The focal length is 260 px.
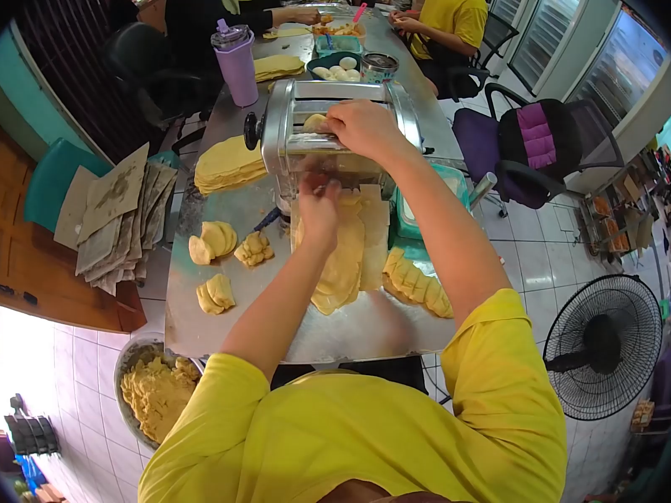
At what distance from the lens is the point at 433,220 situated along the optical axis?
0.893ft

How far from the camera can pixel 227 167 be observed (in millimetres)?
500

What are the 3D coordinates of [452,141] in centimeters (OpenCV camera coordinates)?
(32.4, -30.5, 61.4)

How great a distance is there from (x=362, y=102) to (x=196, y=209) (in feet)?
1.365

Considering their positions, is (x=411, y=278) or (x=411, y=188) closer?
(x=411, y=188)

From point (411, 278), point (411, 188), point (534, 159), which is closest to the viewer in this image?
point (411, 188)

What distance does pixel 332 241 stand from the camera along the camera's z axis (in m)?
0.364

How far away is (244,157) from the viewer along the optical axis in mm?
513

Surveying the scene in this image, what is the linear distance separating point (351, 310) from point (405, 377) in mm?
194

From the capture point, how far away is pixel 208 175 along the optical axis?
494 millimetres

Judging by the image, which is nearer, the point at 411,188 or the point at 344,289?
the point at 411,188

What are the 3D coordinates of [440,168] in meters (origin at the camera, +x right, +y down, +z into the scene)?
(0.212, -0.168, 0.468)

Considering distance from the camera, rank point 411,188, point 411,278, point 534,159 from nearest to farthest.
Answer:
point 411,188 → point 411,278 → point 534,159

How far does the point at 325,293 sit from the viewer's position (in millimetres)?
457

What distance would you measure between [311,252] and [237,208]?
0.843ft

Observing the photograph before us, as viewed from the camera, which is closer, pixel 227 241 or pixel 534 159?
pixel 227 241

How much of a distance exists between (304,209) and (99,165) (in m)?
1.351

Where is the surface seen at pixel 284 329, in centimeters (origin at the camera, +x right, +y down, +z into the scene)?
(-6.8, 10.4, 33.0)

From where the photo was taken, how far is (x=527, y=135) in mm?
789

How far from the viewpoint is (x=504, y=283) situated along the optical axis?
25.2 cm

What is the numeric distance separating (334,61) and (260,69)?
23.3 centimetres

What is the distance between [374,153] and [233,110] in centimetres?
56.6

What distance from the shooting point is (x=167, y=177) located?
0.735 metres
